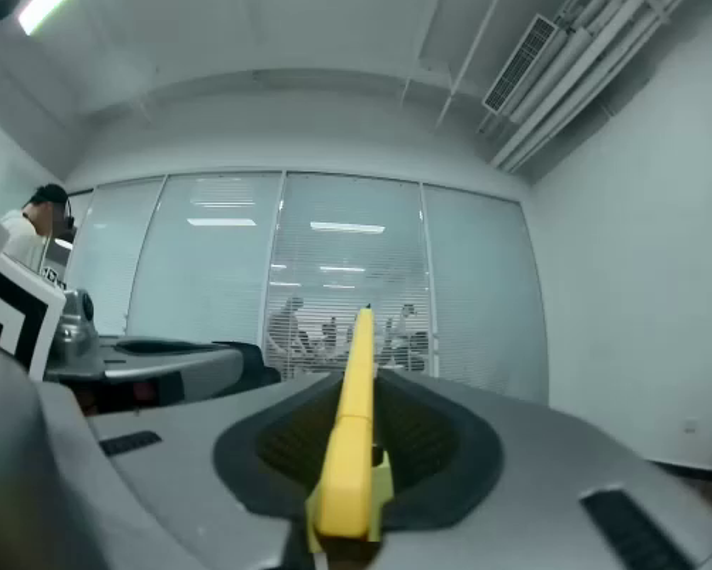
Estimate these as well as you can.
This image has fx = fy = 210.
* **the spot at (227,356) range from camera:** 0.5 ft
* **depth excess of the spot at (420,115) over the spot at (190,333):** 1.8 ft
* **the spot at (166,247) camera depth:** 4.0 ft
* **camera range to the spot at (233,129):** 4.7 ft
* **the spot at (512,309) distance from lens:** 4.5 ft
